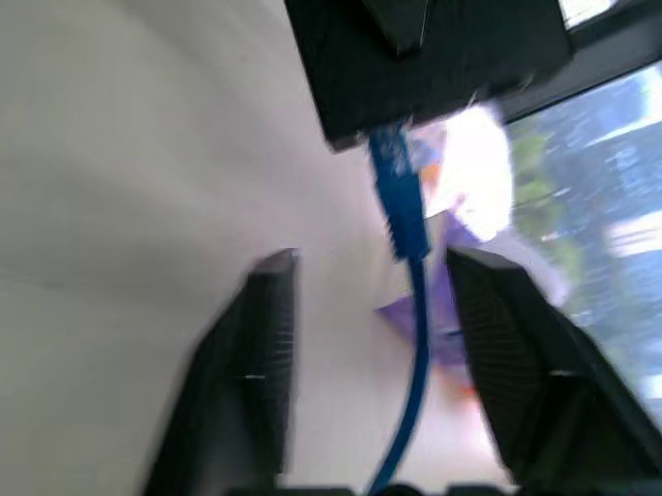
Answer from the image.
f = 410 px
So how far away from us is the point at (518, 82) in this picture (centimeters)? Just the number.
9.1

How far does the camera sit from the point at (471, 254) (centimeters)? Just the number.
9.9

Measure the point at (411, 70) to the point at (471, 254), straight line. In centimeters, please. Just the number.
4.5

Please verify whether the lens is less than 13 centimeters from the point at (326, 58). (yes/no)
yes

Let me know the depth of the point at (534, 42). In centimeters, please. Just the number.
8.9

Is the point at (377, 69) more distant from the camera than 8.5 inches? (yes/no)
no

